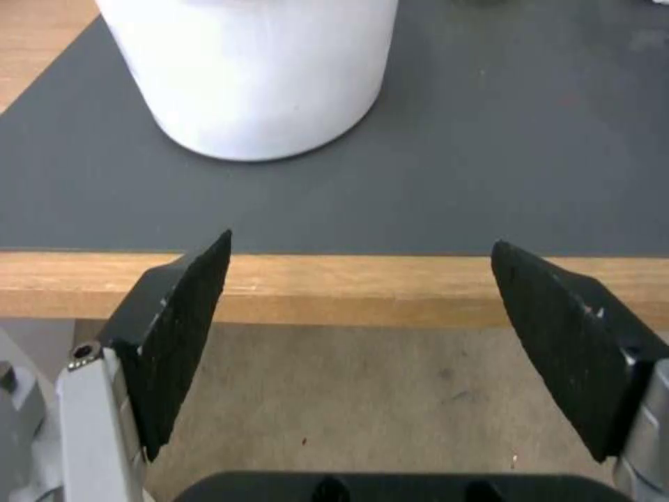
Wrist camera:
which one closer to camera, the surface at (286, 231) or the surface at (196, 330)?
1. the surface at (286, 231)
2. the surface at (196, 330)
2
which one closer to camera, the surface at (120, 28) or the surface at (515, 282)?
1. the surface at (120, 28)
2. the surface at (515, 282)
2
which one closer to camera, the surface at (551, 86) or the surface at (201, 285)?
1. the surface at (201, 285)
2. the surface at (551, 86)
1
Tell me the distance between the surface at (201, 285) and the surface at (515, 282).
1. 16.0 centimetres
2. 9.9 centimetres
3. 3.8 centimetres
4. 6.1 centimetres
2
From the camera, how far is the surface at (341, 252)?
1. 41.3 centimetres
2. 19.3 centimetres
2
